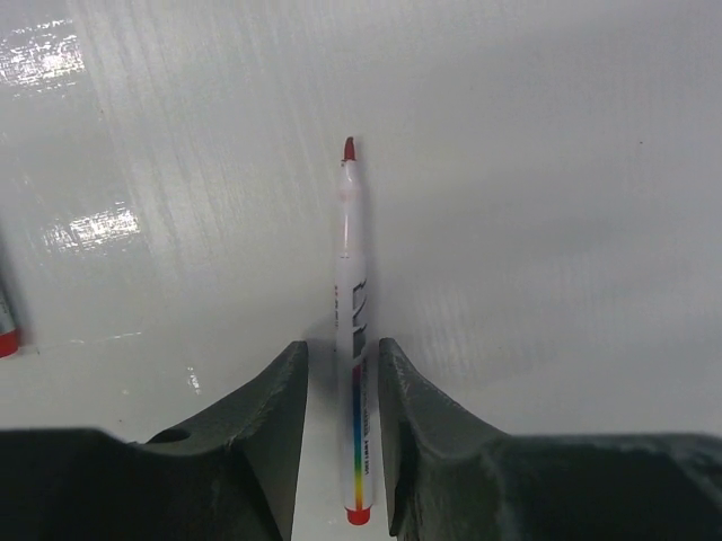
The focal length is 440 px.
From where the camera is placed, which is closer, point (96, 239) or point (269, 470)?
point (269, 470)

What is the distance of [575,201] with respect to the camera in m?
0.14

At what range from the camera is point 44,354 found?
147 mm

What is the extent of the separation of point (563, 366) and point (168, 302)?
13.7cm

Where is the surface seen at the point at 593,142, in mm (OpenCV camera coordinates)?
(70, -41, 135)

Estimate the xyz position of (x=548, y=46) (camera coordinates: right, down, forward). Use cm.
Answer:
(5.3, -6.7, 12.8)

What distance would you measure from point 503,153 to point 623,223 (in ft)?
0.15

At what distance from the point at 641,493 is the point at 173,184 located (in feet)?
0.45

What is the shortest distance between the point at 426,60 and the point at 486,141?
30 millimetres

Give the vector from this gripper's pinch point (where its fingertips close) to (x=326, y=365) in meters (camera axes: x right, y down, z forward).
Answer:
(-0.006, 0.006, 0.003)

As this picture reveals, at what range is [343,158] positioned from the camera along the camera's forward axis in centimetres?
13.3

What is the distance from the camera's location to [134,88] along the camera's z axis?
0.416 ft

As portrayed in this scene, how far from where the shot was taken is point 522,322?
14.9 cm

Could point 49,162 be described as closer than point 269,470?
No

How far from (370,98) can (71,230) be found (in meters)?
0.10

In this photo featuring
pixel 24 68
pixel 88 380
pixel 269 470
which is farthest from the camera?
pixel 88 380

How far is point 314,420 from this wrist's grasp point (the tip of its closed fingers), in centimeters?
3.0

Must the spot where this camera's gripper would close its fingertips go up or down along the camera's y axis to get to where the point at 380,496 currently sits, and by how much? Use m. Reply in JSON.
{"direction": "down", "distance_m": 0.059}

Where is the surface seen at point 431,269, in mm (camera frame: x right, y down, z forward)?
(21, -1, 143)

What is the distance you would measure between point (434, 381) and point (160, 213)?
10.6 cm

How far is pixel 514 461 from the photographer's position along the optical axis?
0.03m

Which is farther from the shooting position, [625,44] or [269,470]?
[625,44]

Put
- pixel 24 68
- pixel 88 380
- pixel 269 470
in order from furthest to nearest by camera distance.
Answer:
1. pixel 88 380
2. pixel 24 68
3. pixel 269 470

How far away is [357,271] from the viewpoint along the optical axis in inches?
5.58

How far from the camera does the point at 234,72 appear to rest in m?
0.13

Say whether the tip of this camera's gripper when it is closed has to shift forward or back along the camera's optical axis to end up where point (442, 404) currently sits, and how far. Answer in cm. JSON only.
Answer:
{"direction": "back", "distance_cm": 5.6}

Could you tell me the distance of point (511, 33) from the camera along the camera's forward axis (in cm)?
12.6
